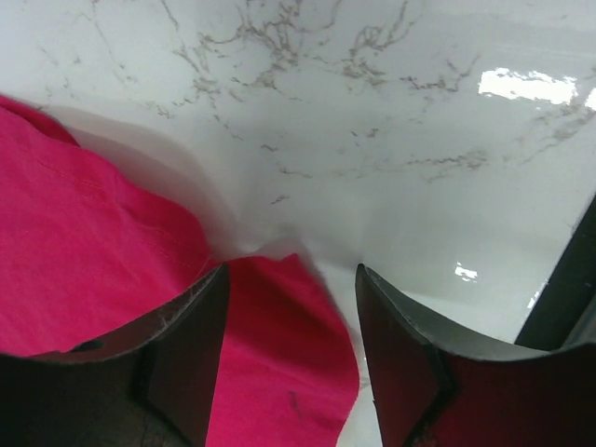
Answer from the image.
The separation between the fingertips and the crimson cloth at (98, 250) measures eleven centimetres.
